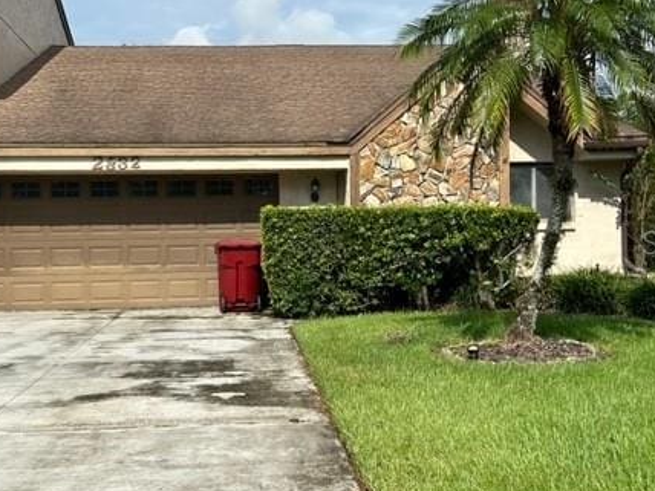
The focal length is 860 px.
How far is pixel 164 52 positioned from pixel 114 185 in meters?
5.68

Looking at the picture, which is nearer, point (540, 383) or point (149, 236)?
point (540, 383)

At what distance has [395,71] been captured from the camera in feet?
63.8

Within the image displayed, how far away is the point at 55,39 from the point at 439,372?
17477 millimetres

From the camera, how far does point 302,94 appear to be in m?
18.0

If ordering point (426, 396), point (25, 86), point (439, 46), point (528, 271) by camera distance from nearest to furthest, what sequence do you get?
1. point (426, 396)
2. point (439, 46)
3. point (528, 271)
4. point (25, 86)

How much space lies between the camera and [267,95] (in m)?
17.9

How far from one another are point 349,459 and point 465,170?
10246 millimetres

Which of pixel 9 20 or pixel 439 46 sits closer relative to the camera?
pixel 439 46

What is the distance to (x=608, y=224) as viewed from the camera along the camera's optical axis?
16732 millimetres

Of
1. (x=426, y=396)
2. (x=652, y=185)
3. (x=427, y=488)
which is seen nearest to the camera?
(x=427, y=488)

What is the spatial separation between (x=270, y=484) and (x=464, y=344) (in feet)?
16.8

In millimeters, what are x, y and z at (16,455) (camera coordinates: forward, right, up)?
(6400, -2339, -1575)

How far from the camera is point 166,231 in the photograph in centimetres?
1640

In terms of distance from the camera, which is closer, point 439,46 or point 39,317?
point 439,46

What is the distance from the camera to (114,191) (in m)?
16.2

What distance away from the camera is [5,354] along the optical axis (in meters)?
11.1

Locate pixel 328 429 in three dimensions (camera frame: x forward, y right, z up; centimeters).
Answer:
(704, 0, -150)

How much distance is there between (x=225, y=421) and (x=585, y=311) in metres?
8.04

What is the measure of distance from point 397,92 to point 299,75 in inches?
101

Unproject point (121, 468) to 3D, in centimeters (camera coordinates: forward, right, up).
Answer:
(604, -145, -158)

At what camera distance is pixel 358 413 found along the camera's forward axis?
7.13 metres

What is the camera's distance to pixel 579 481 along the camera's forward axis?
17.5 ft
